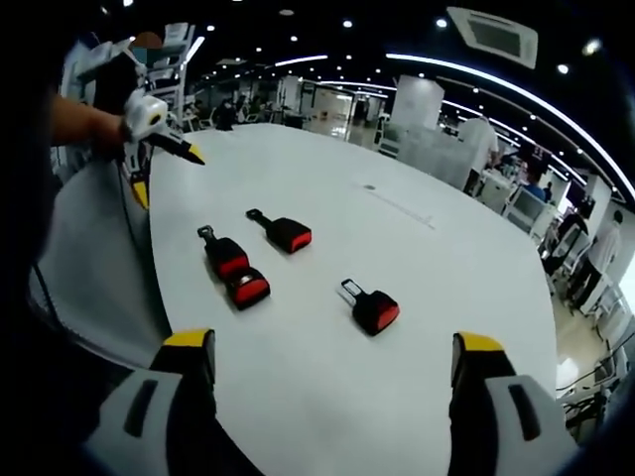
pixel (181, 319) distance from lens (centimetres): 20.4
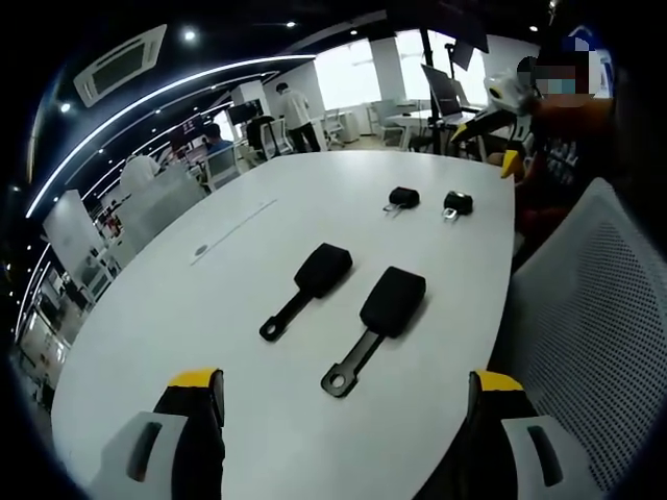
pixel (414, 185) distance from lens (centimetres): 44.6
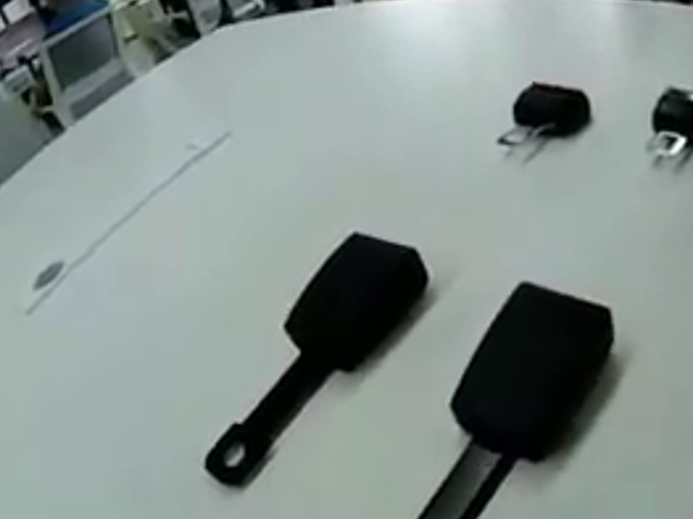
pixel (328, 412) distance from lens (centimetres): 26.1
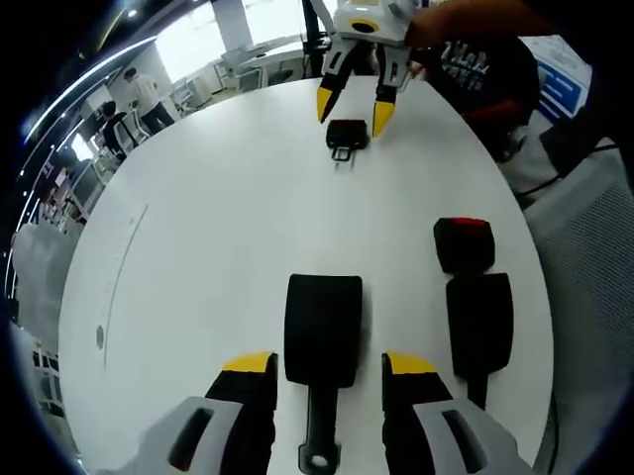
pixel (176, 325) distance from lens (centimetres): 15.2
